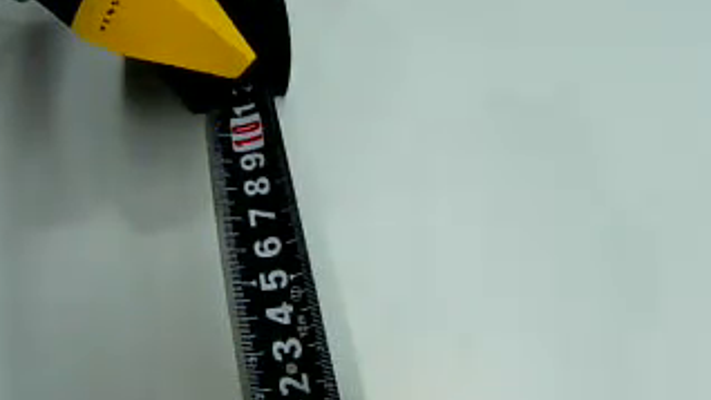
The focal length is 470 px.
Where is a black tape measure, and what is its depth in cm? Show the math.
Pixel: (287, 365)
Edge pixels: (229, 284), (308, 269)
Size in pixels = √((308 − 229)² + (284 − 269)²) = 80 px
Actual size ≈ 2.0 cm
Distance = focal length × actual size ÷ size in pixels = 470 × 2.0 ÷ 80 = 11.8 cm
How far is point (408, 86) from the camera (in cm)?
16.9
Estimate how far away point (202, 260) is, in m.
0.148
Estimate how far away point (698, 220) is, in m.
0.140
